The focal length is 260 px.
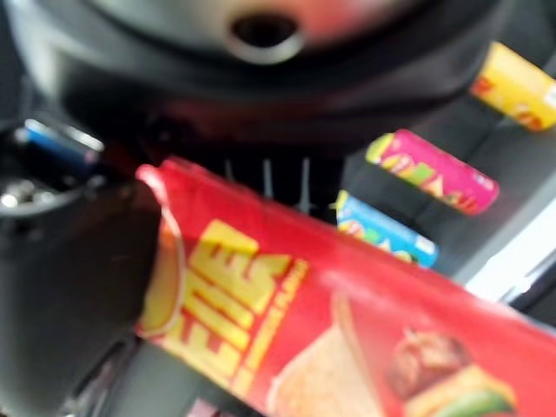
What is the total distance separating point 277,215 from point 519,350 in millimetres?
71

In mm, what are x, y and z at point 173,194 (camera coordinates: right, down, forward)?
(-32, -7, 81)

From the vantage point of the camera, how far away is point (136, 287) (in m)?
0.077

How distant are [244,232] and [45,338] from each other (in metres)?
0.053

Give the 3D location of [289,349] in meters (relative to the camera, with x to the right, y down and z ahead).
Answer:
(0.004, 0.038, 0.075)

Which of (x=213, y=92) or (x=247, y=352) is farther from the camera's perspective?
(x=247, y=352)

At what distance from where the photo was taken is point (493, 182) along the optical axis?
1.332 ft

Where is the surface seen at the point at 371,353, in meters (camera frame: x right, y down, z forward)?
(0.026, 0.037, 0.071)

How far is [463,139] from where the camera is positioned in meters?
0.502

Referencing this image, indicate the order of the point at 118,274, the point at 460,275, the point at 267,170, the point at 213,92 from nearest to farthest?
the point at 213,92 < the point at 118,274 < the point at 267,170 < the point at 460,275

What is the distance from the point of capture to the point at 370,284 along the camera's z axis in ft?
0.240

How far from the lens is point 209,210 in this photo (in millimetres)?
79

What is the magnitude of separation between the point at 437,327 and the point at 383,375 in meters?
0.019

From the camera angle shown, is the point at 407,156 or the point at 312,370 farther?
the point at 407,156

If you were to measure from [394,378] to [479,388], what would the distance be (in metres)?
0.020

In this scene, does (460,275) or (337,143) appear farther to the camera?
(460,275)

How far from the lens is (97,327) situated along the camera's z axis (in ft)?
0.233

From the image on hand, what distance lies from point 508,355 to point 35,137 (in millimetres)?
126

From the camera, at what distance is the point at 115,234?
67 millimetres

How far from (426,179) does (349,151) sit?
0.406m

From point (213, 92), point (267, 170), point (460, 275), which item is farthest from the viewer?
point (460, 275)

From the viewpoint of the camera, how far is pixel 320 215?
0.116m

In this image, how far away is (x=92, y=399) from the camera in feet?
0.270
